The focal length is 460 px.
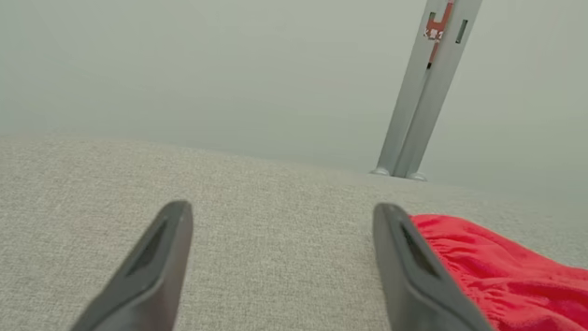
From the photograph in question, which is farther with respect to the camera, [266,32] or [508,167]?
[508,167]

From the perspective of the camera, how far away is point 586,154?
80.9 cm

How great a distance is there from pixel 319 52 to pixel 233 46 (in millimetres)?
132

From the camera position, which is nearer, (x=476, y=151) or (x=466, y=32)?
(x=466, y=32)

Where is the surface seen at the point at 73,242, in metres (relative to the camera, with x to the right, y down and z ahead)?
(-0.145, 0.051, 0.291)

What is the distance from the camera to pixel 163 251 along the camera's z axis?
0.276ft

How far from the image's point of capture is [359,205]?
0.400 m

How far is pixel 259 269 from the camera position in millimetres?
295

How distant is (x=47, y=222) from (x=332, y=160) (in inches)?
21.52

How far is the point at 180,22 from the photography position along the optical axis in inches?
27.01

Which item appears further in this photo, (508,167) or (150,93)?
(508,167)

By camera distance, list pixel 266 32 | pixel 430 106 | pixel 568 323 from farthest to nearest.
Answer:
pixel 430 106 > pixel 266 32 > pixel 568 323

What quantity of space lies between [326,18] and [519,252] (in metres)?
0.486

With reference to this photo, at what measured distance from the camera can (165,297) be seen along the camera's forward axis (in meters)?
0.080

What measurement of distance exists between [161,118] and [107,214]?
1.477 feet

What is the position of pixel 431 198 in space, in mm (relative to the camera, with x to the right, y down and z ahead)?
(133, 32, 448)

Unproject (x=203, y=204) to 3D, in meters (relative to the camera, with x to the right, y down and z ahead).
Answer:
(-0.071, 0.030, 0.356)

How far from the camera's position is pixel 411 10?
0.692m

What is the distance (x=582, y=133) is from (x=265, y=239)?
69.3 cm

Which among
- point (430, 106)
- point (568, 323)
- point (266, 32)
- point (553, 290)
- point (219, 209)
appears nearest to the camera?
point (568, 323)

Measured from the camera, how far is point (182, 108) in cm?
74.4

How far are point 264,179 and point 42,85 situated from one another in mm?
505

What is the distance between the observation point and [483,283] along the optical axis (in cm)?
24.8
